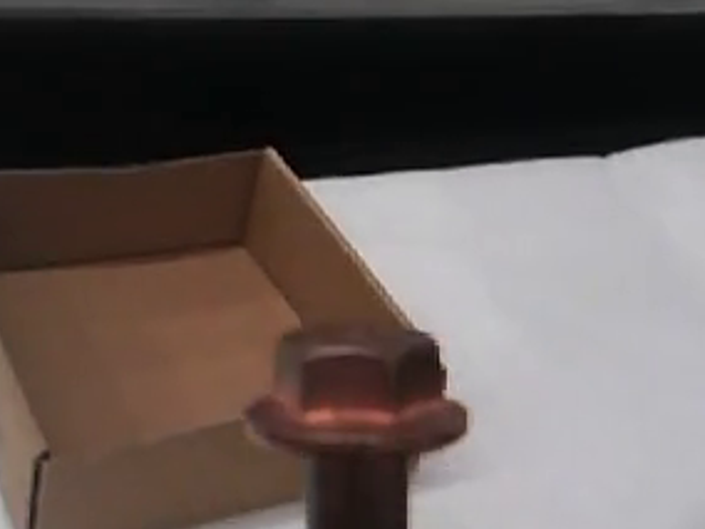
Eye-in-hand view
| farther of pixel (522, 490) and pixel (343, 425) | Pixel (522, 490). |
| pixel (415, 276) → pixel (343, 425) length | 45.2 cm. |
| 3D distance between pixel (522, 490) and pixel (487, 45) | 29.8 cm. |
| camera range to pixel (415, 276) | 55.6 cm. |
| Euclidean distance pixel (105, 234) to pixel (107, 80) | 11.4 cm. |
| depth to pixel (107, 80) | 58.3 cm. |
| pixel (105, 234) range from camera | 49.9 cm. |
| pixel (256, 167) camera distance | 51.3 cm. |
